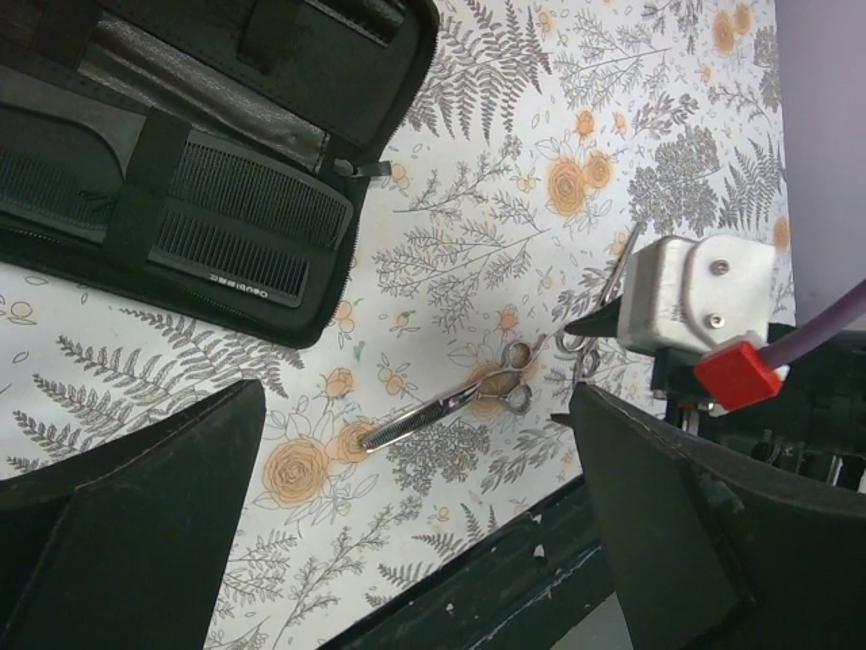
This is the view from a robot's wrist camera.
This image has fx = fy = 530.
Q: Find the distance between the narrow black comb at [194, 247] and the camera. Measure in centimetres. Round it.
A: Close to 26 centimetres.
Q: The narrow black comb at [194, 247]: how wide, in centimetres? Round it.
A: About 3 centimetres across.
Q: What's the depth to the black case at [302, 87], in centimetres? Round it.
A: Its depth is about 28 centimetres.
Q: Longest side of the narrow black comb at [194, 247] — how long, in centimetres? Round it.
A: Approximately 8 centimetres.
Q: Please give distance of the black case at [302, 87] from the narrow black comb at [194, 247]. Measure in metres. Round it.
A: My estimate is 0.10 metres.
